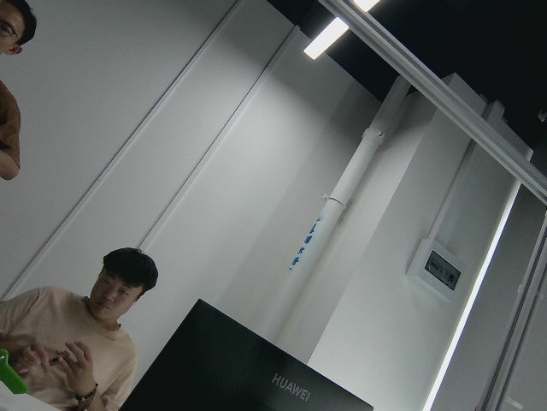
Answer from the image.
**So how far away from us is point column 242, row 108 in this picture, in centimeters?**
270

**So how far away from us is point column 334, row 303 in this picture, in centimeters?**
207

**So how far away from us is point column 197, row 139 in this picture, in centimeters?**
258

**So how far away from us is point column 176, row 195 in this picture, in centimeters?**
249

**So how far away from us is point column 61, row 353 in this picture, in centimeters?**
128

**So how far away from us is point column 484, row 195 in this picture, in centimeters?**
247

